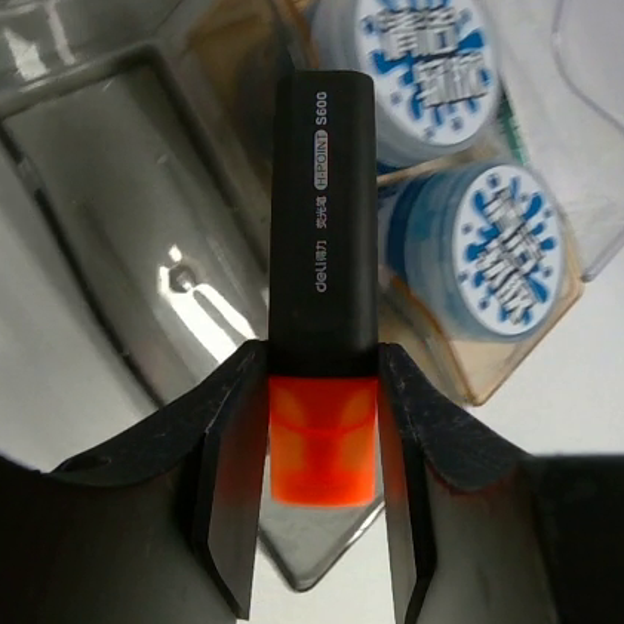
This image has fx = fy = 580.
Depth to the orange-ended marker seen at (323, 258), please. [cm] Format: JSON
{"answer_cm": 13.2}
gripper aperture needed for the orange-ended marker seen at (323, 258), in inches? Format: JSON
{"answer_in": 0.9}
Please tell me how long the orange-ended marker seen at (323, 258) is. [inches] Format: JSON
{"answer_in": 3.9}
